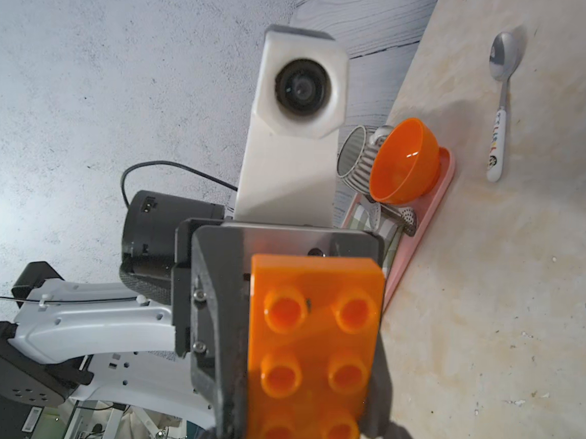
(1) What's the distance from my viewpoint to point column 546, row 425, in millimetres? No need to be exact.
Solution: 239
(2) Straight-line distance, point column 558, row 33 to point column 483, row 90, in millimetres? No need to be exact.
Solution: 88
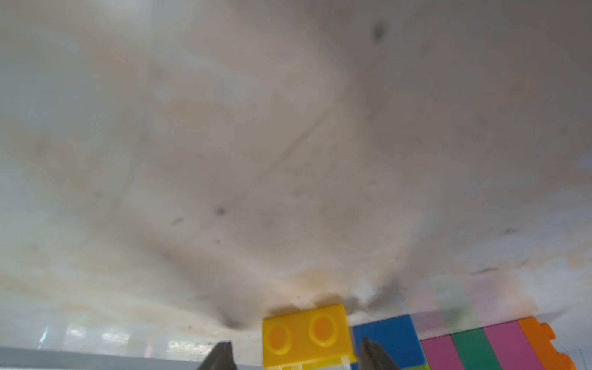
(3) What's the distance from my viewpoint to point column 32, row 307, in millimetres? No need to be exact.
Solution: 60
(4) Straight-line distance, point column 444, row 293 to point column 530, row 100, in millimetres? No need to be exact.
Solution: 76
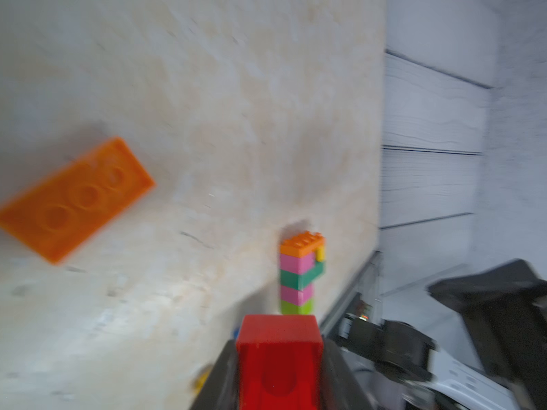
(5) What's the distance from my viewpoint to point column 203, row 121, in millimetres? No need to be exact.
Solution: 186
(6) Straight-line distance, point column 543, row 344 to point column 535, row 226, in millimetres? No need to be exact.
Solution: 529
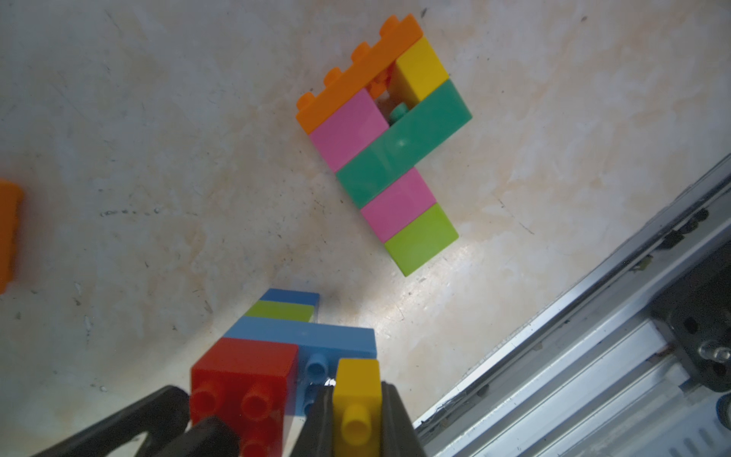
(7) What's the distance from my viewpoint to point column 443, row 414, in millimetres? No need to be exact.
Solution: 183
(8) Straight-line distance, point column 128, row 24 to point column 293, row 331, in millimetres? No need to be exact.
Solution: 168
